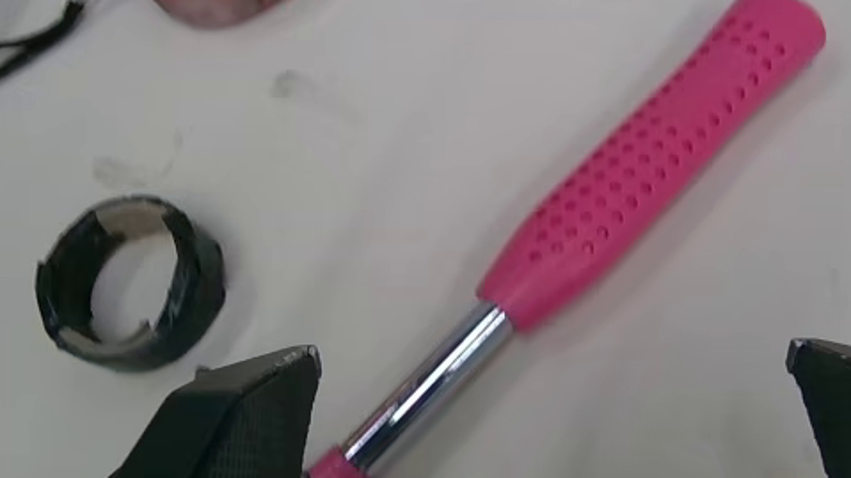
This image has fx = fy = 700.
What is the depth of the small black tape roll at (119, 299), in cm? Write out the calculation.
Real span: about 4.0 cm
Opposite edges: (73, 352), (189, 220)
Span in the image = sqrt((189 - 73)^2 + (352 - 220)^2) = 176 px
Distance from the camera = focal length * real span / span in the image = 700 * 4.0 / 176 = 15.9 cm
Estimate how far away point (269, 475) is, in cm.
8.1
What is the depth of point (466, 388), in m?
0.156
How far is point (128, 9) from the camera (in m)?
0.223
